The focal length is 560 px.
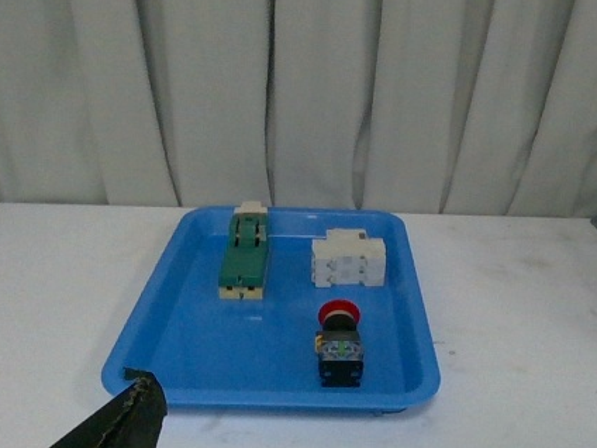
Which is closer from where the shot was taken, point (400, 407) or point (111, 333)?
point (400, 407)

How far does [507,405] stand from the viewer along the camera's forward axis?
437 mm

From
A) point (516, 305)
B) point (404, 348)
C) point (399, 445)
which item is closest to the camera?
point (399, 445)

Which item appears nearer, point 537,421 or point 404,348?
point 537,421

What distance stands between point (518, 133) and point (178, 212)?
437mm

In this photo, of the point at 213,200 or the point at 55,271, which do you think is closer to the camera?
the point at 55,271

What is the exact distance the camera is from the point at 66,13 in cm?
65.1

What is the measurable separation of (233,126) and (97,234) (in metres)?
0.209

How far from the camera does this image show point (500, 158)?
0.691 metres

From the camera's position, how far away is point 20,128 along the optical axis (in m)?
0.715

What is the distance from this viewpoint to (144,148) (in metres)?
0.702

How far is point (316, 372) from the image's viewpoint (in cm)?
46.3

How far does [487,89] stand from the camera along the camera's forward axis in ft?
2.116

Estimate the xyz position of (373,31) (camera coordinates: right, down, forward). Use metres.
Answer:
(0.085, -0.214, 0.640)

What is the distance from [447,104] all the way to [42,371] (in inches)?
19.98

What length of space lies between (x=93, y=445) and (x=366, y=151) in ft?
2.150

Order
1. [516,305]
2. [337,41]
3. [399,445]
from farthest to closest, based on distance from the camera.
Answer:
[337,41] > [516,305] > [399,445]

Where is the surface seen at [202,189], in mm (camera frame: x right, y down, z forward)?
(-121, -43, 725)

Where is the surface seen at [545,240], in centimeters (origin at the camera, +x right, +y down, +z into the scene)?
(30.7, 2.0, 68.1)

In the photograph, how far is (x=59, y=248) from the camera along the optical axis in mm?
662

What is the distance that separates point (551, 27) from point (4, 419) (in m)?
0.657

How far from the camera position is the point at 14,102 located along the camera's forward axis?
2.291 ft

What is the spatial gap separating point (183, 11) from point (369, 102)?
0.756ft
